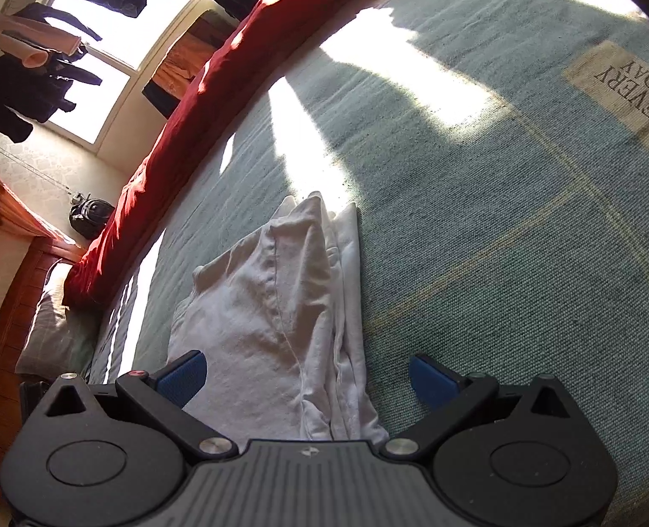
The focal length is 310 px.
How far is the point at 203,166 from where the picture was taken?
684 millimetres

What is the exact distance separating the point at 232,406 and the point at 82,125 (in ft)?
9.407

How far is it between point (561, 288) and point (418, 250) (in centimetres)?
8.2

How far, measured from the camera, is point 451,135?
18.7cm

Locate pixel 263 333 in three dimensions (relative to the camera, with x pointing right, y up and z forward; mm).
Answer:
(-38, -44, 195)

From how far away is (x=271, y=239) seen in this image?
0.729 feet

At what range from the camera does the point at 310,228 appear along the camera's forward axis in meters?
0.189

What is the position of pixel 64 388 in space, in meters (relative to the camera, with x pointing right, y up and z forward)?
(-0.073, -0.034, 0.061)

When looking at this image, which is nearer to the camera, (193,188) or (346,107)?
(346,107)

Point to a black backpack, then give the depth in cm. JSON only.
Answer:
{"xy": [88, 215], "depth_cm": 157.9}

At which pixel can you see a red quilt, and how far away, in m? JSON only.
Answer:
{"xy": [172, 130], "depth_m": 0.716}

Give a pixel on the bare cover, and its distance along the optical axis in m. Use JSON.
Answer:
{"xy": [490, 245], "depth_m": 0.141}

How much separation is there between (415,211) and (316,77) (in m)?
0.341

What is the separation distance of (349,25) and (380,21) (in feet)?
0.372

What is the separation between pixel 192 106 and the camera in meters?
0.664

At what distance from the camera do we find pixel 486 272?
0.137m

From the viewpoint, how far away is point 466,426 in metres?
0.066

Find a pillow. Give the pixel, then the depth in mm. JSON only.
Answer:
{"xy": [53, 330], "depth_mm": 980}

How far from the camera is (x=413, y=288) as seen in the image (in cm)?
16.1

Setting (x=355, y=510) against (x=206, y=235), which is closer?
(x=355, y=510)

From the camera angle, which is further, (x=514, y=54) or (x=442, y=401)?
(x=514, y=54)
